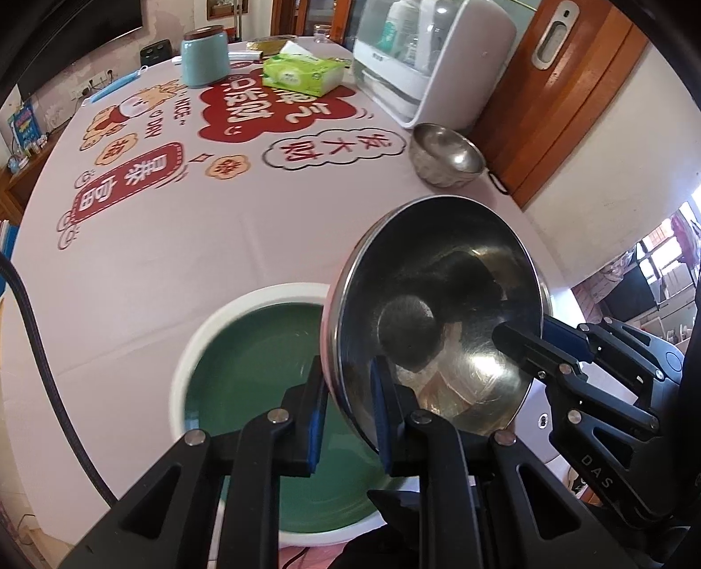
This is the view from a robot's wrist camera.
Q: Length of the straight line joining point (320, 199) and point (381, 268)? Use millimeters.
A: About 209 mm apart.
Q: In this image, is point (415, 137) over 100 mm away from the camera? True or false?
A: true
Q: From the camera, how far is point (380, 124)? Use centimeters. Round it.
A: Roughly 41 cm from the viewpoint.
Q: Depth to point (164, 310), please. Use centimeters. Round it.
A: Roughly 22 cm.
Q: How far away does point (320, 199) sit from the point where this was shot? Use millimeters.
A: 310 mm from the camera.
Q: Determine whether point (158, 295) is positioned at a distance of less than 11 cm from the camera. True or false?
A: false
